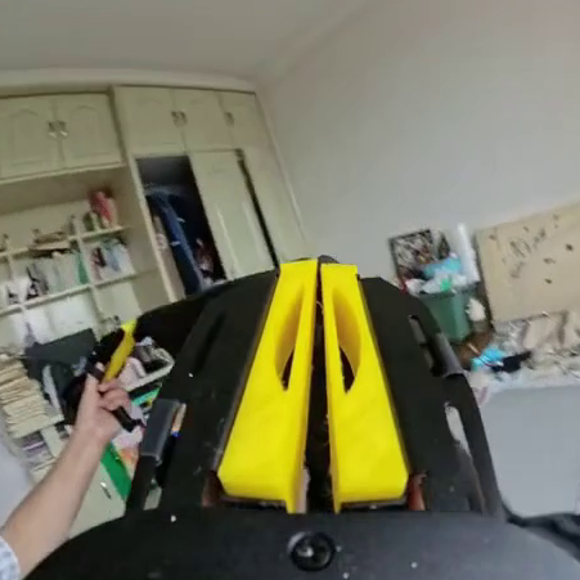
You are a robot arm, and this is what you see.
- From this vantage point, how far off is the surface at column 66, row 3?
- Roughly 1.24 metres from the viewpoint.
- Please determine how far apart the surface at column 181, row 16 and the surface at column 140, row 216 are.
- About 1.22 metres, straight-line.
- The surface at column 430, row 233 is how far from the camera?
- The camera is 2.09 metres from the surface at column 430, row 233.
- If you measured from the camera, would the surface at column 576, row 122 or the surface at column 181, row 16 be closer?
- Should be the surface at column 576, row 122.
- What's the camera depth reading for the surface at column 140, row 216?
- Depth: 2.12 metres.
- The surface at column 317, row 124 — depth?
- I'd estimate 2.50 metres.
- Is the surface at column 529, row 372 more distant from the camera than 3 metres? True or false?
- False
